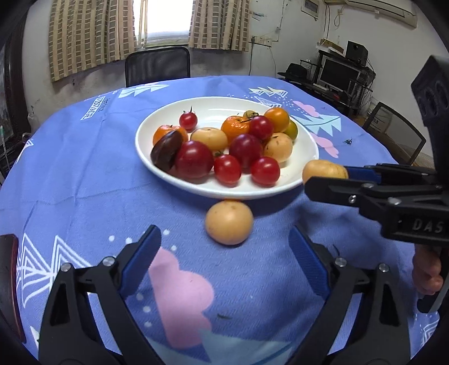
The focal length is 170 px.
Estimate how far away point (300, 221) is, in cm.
16.8
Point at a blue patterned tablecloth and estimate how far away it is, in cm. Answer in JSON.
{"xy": [84, 174], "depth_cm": 18.2}
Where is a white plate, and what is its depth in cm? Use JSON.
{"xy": [157, 168], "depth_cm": 15.5}
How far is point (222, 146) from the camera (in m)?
0.200
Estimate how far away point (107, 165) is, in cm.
20.2
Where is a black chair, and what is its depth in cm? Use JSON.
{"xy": [157, 66], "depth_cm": 86.6}
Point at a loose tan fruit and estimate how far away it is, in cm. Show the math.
Position in the image: (229, 222)
Edges: (205, 217), (252, 227)
Size in the image = √((252 − 205)² + (227 − 217)²) = 48 px
Actual size ≈ 4.0 cm
Depth = focal length × actual size ÷ size in the image = 170 × 4.0 ÷ 48 = 14.2 cm
